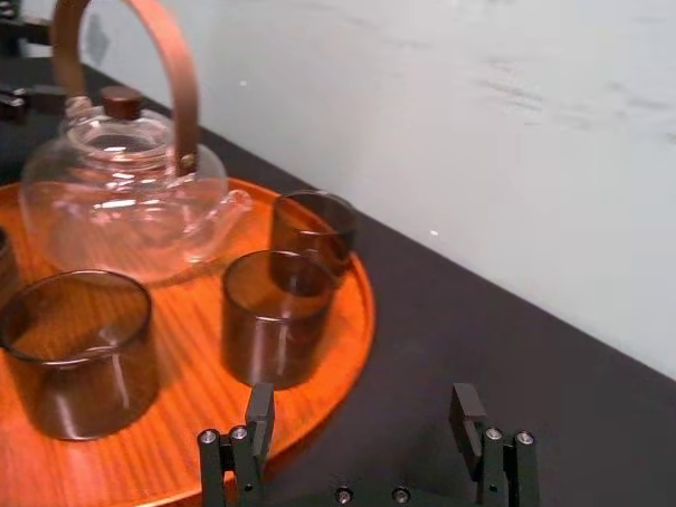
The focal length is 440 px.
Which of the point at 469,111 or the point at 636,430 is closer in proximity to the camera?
the point at 636,430

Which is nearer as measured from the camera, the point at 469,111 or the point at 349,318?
the point at 349,318

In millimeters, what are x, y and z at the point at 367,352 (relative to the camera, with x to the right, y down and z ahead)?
(19, 66, 290)

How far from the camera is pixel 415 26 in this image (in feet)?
1.279

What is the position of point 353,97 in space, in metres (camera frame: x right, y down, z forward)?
(0.016, -0.159, 0.453)

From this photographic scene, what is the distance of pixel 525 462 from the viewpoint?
14.0 cm

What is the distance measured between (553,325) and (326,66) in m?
0.337

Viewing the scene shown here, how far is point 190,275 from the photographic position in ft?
1.110

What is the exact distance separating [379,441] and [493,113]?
10.99 inches

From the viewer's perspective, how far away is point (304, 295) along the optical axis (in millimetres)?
298

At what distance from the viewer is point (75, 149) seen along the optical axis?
276 millimetres

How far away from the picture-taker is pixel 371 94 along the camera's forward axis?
44.0cm

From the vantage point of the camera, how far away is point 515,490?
13.6cm

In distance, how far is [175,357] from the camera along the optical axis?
27.2 cm

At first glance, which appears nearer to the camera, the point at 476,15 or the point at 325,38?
the point at 476,15

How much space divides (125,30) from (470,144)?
57.0cm

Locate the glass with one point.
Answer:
[277,316]

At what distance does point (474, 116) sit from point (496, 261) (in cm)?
13.4
